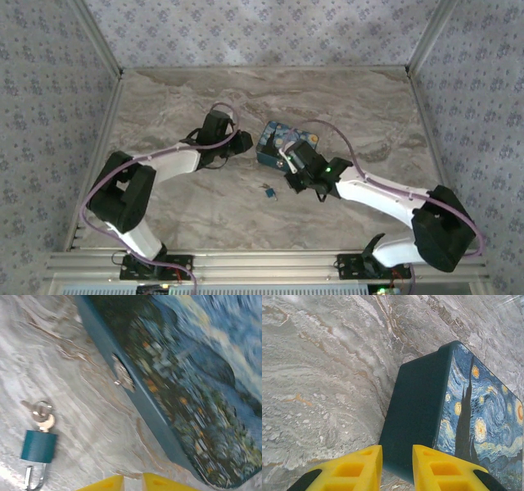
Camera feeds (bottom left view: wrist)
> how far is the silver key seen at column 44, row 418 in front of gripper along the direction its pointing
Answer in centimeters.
7.9cm.
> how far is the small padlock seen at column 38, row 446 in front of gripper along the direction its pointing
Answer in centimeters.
5.8cm.
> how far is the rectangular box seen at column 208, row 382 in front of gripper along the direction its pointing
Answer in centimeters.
2.9cm.
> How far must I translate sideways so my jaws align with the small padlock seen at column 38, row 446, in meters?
Left: 0.077m.
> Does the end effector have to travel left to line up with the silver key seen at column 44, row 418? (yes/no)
Yes.
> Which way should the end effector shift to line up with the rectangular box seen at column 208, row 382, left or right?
Right.
